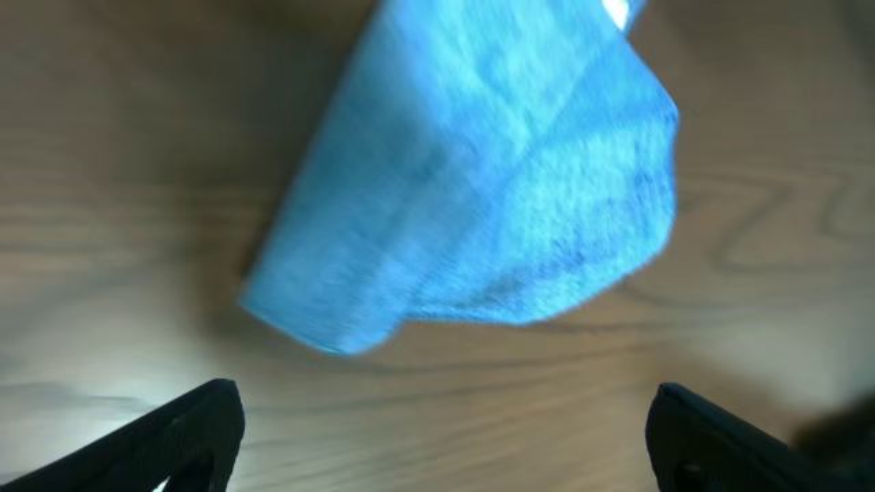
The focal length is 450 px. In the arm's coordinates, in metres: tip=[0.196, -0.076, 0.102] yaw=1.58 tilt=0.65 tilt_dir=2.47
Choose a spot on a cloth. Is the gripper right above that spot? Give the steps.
Cloth: at (479, 205)
Spot straight below the gripper: (329, 331)
Error right in the picture ~ 0.074 m
Error up in the picture ~ 0.060 m
Picture right, in the arm's axes = (cos(yaw), sin(yaw)) = (cos(1.58), sin(1.58)) = (-0.009, 1.000)
Picture up, in the arm's axes = (-sin(yaw), cos(yaw)) = (-1.000, -0.009)
Move = error right * picture right + error up * picture up = 0.074 * (-0.009, 1.000) + 0.060 * (-1.000, -0.009) = (-0.061, 0.073) m
New position = tip + move = (0.196, -0.076) + (-0.061, 0.073) = (0.135, -0.003) m
Length of the move = sqrt((-0.061)**2 + 0.073**2) = 0.095 m
Lined up (within 0.02 m)? 0.095 >= 0.02, so no
